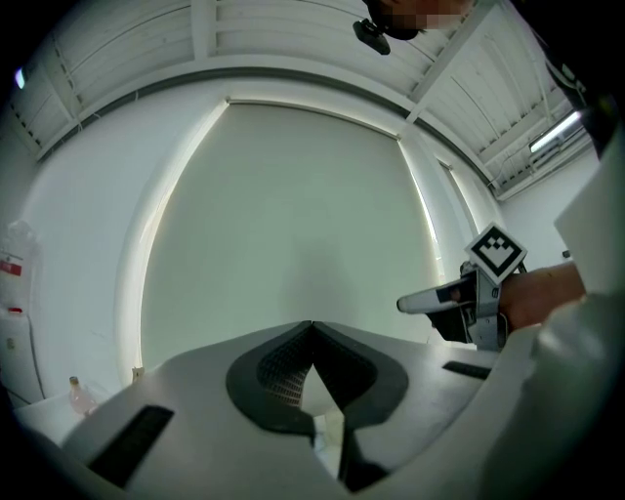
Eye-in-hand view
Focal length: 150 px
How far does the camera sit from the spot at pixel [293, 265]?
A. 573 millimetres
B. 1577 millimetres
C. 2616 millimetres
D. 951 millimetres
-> A
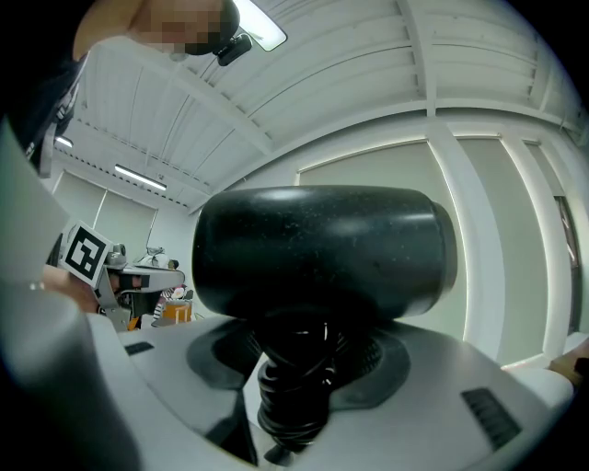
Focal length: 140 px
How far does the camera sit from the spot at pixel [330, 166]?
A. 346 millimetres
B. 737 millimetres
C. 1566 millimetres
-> C
